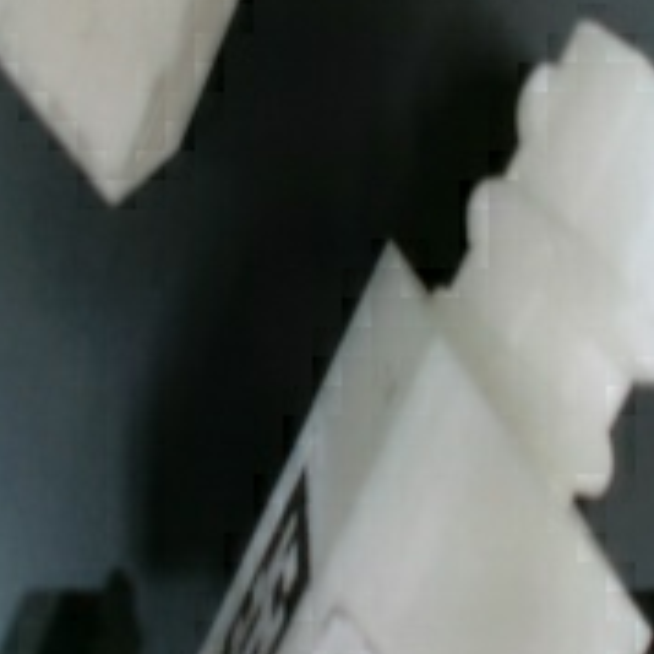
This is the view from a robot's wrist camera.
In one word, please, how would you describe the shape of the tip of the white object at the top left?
Pointed

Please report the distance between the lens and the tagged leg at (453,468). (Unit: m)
0.059 metres

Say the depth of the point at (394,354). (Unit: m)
0.065 metres

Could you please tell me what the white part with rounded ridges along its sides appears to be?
A screw-like threaded end

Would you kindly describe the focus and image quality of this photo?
The photo is soft and blurry, with visible blocky compression artifacts.

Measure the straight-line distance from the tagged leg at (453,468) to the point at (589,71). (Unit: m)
0.029 metres

